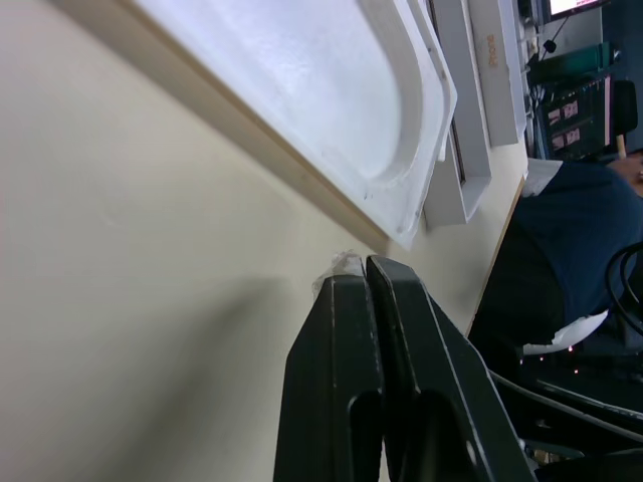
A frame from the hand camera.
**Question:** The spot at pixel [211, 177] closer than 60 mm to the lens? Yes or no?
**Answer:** no

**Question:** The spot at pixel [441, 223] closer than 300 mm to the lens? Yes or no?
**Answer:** yes

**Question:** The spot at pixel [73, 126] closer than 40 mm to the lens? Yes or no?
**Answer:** no

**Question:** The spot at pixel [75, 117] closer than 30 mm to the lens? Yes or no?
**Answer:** no

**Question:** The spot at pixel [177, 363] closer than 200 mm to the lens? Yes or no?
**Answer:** yes

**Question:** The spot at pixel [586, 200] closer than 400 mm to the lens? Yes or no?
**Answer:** no

